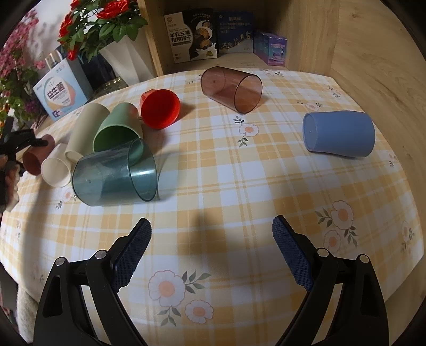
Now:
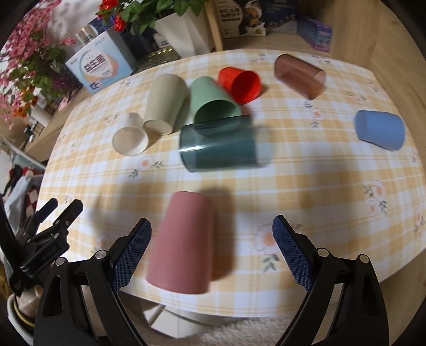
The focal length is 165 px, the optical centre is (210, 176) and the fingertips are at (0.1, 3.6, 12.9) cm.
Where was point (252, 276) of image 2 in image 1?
[150, 328]
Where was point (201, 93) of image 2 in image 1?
[106, 120]
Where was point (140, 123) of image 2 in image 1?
[64, 154]
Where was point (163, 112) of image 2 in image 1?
[80, 142]
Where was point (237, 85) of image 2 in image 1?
[149, 108]
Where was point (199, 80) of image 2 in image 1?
[117, 106]
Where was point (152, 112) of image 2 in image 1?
[71, 143]
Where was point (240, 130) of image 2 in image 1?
[122, 159]
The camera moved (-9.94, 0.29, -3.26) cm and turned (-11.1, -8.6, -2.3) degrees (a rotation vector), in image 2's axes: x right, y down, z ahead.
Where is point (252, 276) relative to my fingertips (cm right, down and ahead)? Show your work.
Match in image 1: (150, 328)
Lens distortion: too large to triangulate
Depth ≈ 17.1 cm
Right of the camera ≈ 5.2 cm
Down from the camera ≈ 12.2 cm
From the fingertips = (right, down, depth) − fingertips = (5.2, 12.2, 17.1) − (0.1, 3.6, 12.9) = (5.1, 8.6, 4.2) cm
Between the fingers? no
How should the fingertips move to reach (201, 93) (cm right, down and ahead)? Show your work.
Match in image 1: (106, 120)
Lens distortion: too large to triangulate
Depth ≈ 21.6 cm
Right of the camera ≈ -1.2 cm
Down from the camera ≈ -12.0 cm
From the fingertips = (right, down, depth) − fingertips = (-1.2, -12.0, 21.6) − (0.1, 3.6, 12.9) = (-1.3, -15.6, 8.7) cm
Between the fingers? no
